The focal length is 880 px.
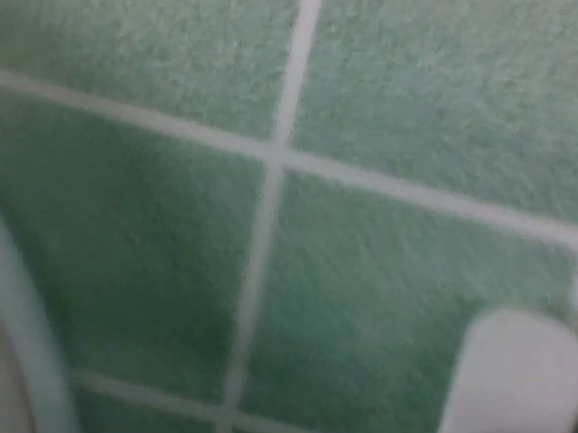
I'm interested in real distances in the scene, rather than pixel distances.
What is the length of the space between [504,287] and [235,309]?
40 mm

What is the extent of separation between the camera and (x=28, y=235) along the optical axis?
13.1 centimetres

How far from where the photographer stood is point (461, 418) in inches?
5.00

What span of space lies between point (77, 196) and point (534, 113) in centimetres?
6.7

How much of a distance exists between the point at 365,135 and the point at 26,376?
0.057m

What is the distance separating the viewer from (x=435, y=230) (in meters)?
0.129

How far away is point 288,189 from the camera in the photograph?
129 millimetres

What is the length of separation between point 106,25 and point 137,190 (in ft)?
0.077

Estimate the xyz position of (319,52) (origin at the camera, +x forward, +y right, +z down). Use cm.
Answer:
(12.8, 0.4, -2.3)

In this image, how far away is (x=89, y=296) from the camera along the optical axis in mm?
132

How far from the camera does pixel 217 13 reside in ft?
0.419

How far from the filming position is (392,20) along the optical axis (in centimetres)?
12.7

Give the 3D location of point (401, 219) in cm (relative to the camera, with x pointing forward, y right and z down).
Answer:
(12.9, 1.6, 0.1)

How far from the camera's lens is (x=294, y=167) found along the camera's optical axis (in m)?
0.129

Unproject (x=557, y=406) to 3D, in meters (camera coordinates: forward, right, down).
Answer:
(0.126, 0.039, 0.028)

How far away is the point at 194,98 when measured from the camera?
12.9cm
